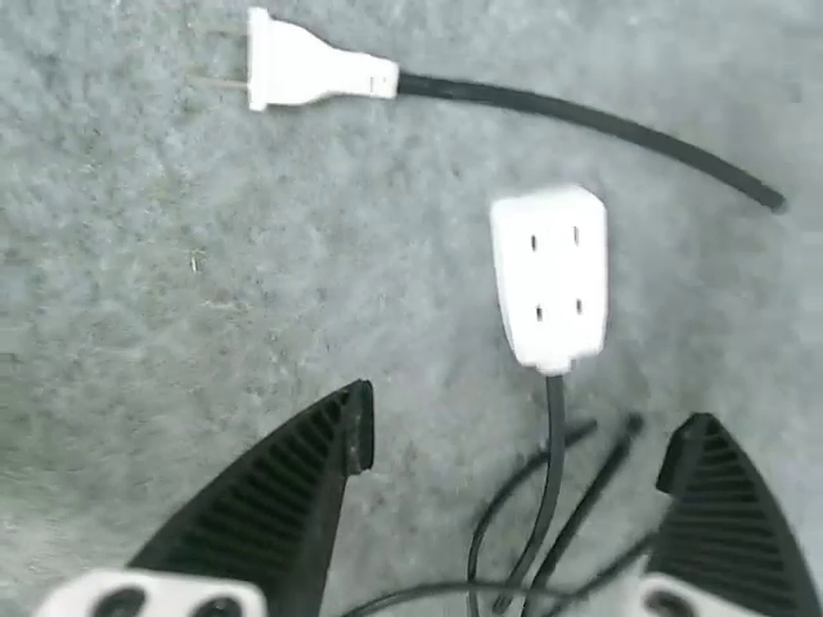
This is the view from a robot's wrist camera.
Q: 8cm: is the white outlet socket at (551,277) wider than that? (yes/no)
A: no
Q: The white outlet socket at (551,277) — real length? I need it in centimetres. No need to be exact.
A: 7cm
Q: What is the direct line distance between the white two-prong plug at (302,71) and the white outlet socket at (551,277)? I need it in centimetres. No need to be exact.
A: 10cm
